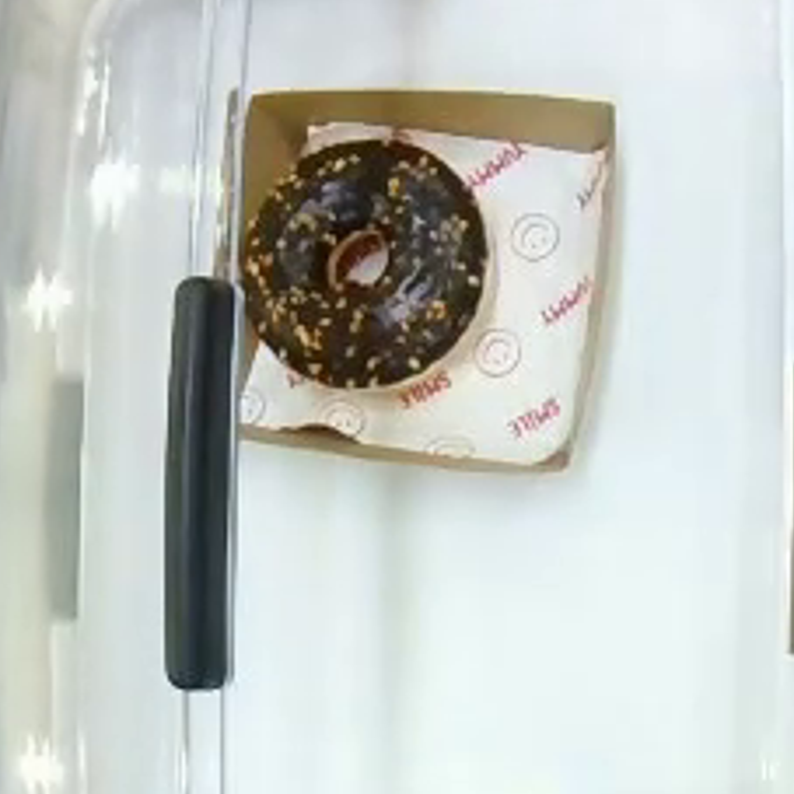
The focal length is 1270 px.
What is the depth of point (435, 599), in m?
0.46
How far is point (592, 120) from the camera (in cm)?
43.2
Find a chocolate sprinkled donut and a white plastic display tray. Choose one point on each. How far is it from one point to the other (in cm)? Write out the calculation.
Chocolate sprinkled donut: at (369, 246), depth ~ 44.4 cm
White plastic display tray: at (529, 729), depth ~ 45.4 cm
Difference across the image ~ 18.3 cm
Depth difference = 45.4 - 44.4 = 1.0 cm
Distance = sqrt(difference across the image**2 + depth difference**2) = sqrt(18.3**2 + 1.0**2) = 18.3 cm
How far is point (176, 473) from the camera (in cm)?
27.8
